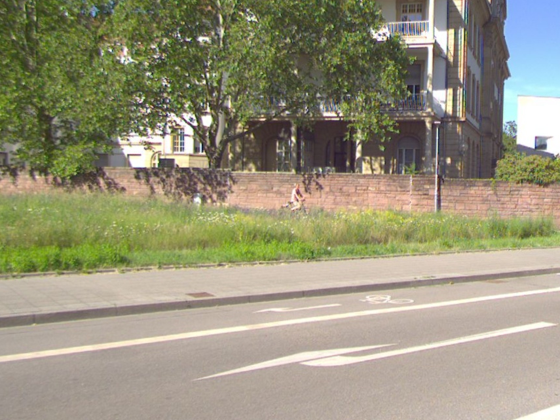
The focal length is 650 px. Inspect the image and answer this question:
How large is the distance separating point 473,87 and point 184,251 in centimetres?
3647

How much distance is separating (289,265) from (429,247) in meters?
4.91

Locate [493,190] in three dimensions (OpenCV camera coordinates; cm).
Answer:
(979, -83, 2883)

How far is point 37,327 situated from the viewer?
8130 millimetres

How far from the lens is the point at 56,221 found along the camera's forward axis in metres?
13.4

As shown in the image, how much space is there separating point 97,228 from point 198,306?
5199mm

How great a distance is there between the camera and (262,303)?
987 centimetres

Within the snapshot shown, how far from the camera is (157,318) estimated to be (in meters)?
8.69

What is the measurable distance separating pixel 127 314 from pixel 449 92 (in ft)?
117

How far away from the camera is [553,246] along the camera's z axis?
18.6 metres

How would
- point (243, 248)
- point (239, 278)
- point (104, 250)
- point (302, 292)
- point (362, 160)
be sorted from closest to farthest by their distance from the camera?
point (302, 292)
point (239, 278)
point (104, 250)
point (243, 248)
point (362, 160)

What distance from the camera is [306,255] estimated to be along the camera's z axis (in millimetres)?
14248

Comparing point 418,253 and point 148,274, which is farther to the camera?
point 418,253

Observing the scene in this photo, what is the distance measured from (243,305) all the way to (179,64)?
23.5 m

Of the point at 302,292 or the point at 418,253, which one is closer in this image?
the point at 302,292

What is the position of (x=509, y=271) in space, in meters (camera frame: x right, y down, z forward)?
(4.94, 1.28, 13.49)

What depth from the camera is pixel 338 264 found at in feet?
44.7

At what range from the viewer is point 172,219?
661 inches

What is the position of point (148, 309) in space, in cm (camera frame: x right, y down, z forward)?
(-177, 131, 927)

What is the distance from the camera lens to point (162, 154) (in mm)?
72860

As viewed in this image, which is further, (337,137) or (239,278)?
(337,137)

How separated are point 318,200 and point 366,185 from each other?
247cm

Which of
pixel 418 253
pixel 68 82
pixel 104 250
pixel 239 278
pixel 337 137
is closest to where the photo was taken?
pixel 239 278
